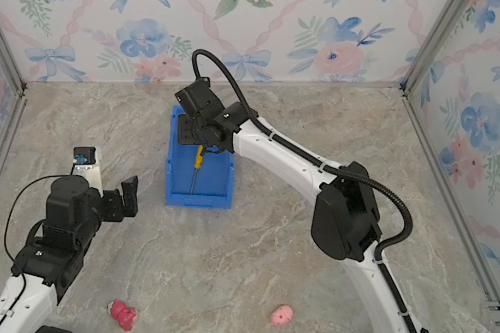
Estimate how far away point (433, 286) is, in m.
0.860
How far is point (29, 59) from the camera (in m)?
1.190
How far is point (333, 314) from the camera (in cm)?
82.7
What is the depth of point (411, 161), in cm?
105.5
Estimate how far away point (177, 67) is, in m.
1.217
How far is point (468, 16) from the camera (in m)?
1.008
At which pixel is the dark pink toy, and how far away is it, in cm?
(125, 316), 79.0 cm
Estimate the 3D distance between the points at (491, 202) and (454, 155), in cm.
16.1
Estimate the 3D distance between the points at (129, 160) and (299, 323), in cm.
54.3
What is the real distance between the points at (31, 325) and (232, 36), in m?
0.850
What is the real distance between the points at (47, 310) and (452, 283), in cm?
81.3
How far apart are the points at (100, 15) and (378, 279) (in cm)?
87.4
